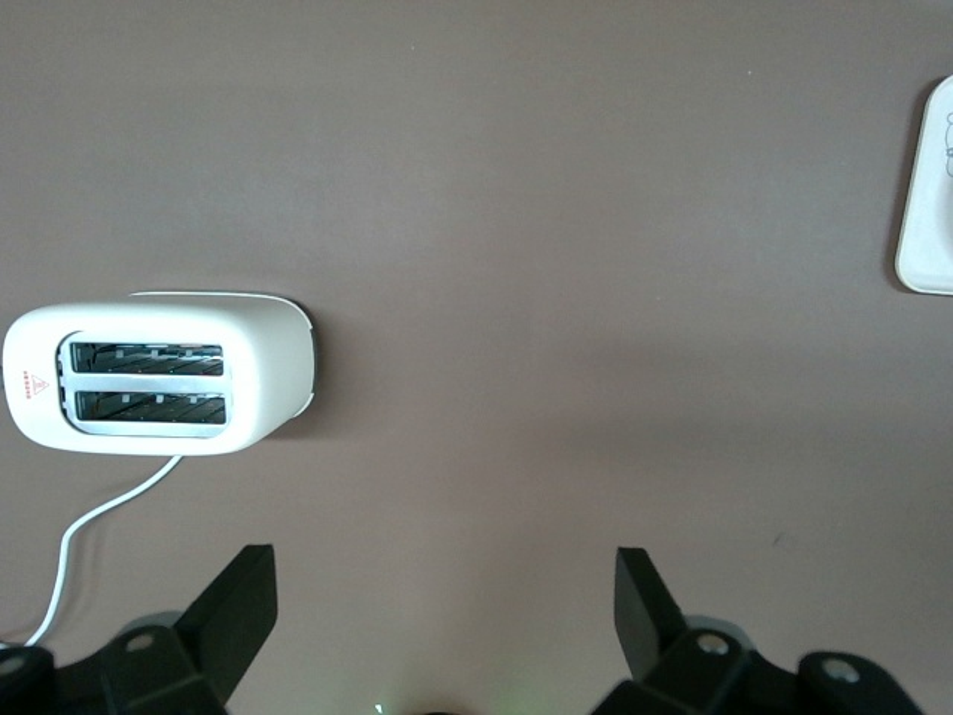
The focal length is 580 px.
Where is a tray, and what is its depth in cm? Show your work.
Position in the image: (925, 225)
Edge pixels: (923, 110), (923, 292)
Size in pixels = 292 - 110 = 182 px
True size: about 18.7 cm
Depth = focal length * true size / size in pixels = 580 * 18.7 / 182 = 59.6 cm
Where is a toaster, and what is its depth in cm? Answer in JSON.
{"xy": [157, 376], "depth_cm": 49.7}
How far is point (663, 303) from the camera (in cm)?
62.6
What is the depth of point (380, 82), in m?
0.592
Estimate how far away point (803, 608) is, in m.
0.681
